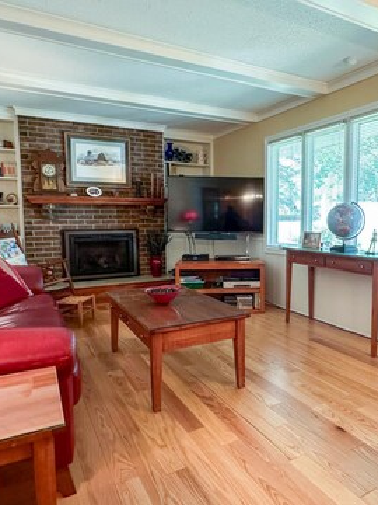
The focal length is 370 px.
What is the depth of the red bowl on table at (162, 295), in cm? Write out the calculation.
Edges: (145, 292), (180, 288)
True size ~ 23.2 cm
Size in pixels = sqrt((180 - 145)**2 + (292 - 288)**2) = 35 px
Depth = focal length * true size / size in pixels = 370 * 23.2 / 35 = 245.3 cm
